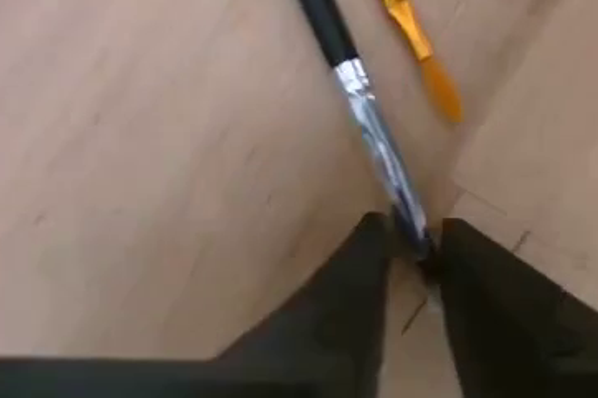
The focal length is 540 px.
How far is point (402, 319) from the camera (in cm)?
10.8
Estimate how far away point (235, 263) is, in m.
0.106
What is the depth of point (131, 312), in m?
0.105
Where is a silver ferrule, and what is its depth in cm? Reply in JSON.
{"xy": [351, 75], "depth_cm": 10.2}
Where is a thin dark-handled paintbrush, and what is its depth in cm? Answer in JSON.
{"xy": [443, 93], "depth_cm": 10.6}
